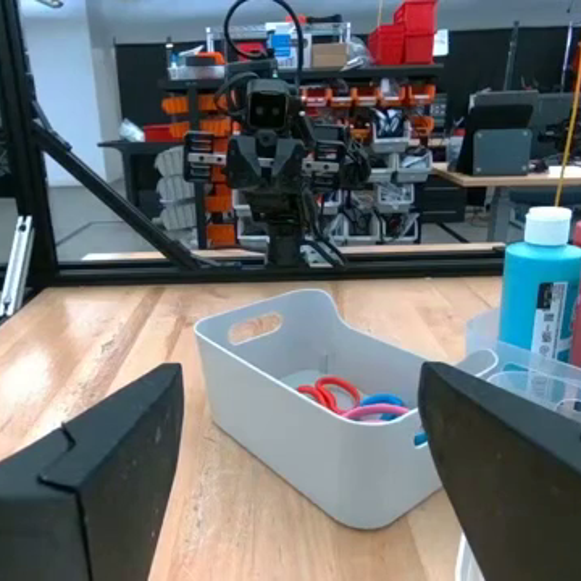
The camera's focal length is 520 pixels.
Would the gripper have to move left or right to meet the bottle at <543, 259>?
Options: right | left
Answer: right
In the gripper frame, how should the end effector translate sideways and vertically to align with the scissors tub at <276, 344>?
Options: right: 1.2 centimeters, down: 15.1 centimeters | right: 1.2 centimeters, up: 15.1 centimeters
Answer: right: 1.2 centimeters, down: 15.1 centimeters
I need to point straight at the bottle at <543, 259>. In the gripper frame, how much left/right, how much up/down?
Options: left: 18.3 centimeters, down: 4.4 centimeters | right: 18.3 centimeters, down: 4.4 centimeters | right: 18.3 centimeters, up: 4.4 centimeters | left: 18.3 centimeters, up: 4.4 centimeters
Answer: right: 18.3 centimeters, down: 4.4 centimeters
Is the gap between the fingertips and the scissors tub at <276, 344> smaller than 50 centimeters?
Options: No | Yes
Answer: Yes
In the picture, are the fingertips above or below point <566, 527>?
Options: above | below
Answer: above
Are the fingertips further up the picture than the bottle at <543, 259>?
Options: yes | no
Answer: no
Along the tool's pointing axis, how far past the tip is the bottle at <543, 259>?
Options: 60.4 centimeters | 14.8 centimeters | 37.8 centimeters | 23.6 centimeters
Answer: 23.6 centimeters
